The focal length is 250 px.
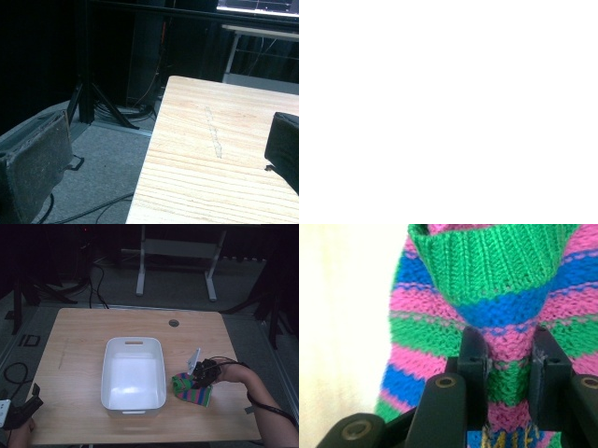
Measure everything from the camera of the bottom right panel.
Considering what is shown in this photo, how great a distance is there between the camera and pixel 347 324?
150 mm

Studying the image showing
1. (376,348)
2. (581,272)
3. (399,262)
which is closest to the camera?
(581,272)

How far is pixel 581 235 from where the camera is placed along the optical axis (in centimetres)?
9.9

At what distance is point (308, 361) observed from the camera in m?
0.157

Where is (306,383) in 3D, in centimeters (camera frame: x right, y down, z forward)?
(-8.4, 2.9, 15.9)

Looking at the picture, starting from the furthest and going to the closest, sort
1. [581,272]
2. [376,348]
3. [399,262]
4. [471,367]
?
[376,348]
[399,262]
[581,272]
[471,367]

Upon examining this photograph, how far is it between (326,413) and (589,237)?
0.172m

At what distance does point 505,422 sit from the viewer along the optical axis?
93 millimetres

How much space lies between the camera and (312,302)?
152mm

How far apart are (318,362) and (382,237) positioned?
8.2cm

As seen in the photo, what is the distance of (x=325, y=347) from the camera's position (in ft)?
0.506

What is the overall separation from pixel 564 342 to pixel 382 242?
0.109 meters

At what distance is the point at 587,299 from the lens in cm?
10.4

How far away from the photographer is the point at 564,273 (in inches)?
4.12

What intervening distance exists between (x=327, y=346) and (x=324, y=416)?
4.4 cm

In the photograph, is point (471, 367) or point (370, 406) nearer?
point (471, 367)

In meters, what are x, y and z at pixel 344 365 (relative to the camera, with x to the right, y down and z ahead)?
(-0.060, 0.017, 0.154)

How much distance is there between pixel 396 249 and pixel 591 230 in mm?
98

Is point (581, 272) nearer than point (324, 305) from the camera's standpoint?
Yes

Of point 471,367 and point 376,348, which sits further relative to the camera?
point 376,348

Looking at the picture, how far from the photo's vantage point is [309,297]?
5.98 inches

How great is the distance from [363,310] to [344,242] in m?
0.039

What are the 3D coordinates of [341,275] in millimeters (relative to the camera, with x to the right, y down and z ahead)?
(-59, -34, 147)
